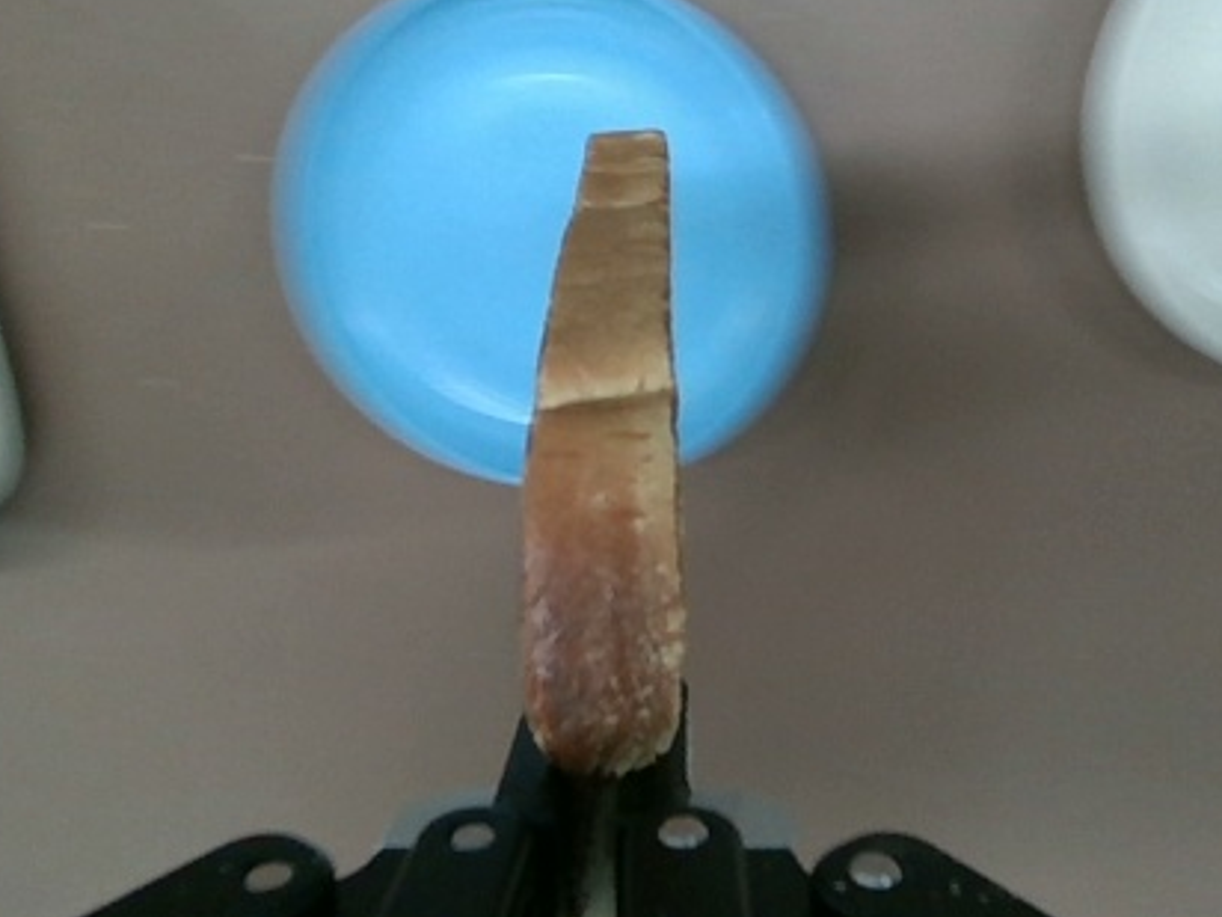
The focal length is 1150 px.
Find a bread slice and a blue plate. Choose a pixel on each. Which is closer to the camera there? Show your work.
Bread slice: at (603, 615), depth ≈ 12.3 cm
Blue plate: at (440, 126), depth ≈ 43.8 cm
Comparison: 12.3 < 43.8
Closer: bread slice
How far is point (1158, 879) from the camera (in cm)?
50.9
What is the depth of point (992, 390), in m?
0.452
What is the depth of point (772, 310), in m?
0.437
